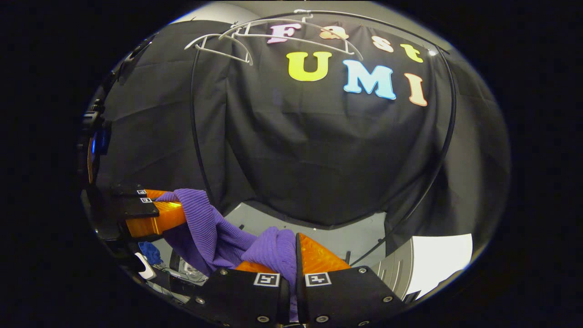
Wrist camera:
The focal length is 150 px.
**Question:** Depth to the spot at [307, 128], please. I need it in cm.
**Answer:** 87.3

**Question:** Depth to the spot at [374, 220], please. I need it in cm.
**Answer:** 111.5

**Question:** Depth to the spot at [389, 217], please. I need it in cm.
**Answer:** 101.7

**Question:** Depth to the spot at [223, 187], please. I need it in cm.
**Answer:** 116.6

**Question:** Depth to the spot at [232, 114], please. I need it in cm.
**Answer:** 94.6

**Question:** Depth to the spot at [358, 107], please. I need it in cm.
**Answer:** 74.9

